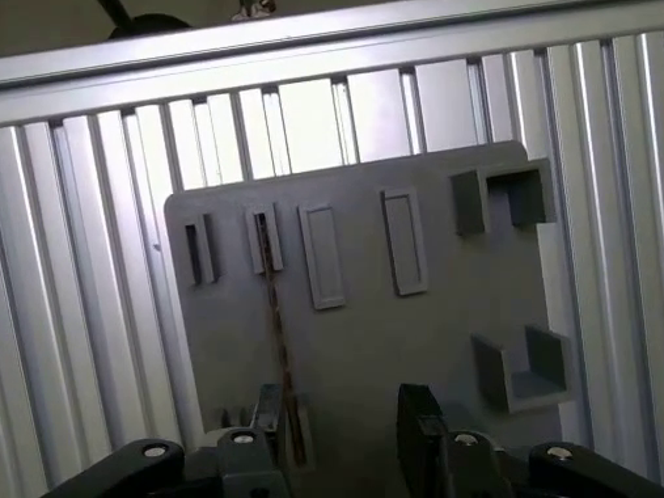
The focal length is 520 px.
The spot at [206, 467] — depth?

Around 108mm

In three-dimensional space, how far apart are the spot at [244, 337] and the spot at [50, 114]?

Around 163mm

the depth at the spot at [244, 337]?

Around 285mm

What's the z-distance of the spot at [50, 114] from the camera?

Around 276mm

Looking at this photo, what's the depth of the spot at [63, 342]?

Around 282mm

